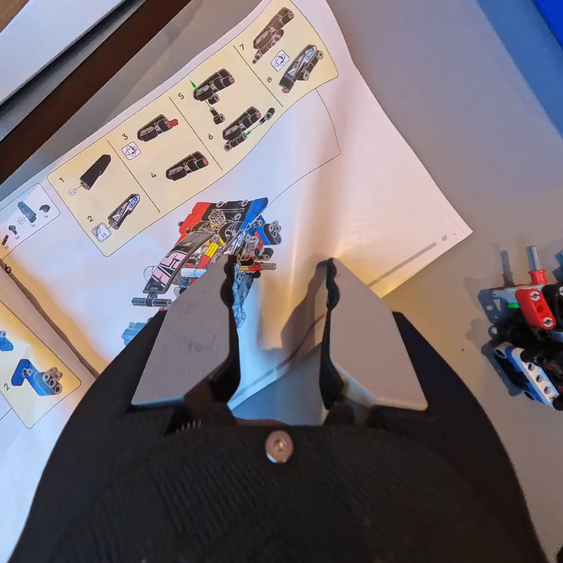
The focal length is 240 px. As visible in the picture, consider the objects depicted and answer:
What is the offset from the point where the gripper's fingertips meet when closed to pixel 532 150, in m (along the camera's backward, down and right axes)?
(-0.004, -0.072, 0.167)

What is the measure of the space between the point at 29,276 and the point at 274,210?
0.161 m

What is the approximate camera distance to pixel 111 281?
15.0cm

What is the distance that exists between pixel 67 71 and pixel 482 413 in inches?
10.69

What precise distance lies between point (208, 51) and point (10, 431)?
254 millimetres

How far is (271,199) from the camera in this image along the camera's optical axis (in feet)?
0.503

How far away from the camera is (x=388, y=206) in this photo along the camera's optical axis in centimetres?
15.5

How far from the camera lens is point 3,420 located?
5.17 inches

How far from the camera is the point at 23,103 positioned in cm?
15.4

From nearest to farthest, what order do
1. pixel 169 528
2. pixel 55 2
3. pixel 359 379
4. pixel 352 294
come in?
pixel 169 528, pixel 359 379, pixel 352 294, pixel 55 2

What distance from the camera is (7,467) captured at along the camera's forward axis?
13.2cm

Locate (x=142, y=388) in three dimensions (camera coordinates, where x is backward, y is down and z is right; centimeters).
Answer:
(-6.5, 2.9, -3.8)

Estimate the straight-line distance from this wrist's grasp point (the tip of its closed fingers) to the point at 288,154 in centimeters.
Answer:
6.8

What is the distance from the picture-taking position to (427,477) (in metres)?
0.046

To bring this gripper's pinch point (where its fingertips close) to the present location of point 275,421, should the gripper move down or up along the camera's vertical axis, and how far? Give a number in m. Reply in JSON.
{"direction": "down", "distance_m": 0.107}

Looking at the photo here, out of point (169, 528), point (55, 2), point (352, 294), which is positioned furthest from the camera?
point (55, 2)

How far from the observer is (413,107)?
0.511ft

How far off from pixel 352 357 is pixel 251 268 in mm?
95

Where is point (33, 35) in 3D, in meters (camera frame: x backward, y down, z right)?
(-0.149, -0.156, -0.157)

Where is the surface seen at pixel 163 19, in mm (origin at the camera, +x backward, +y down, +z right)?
(-154, -171, -77)

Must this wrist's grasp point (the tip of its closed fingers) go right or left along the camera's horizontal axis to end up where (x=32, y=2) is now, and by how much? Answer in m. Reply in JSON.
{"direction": "left", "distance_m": 0.157}

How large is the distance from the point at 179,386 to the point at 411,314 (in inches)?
5.78

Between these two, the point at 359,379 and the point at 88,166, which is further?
the point at 88,166

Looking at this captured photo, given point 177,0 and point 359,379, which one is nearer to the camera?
point 359,379

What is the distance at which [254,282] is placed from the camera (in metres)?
0.153

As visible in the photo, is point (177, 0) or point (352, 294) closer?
point (352, 294)

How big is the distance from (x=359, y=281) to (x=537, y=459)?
185 millimetres
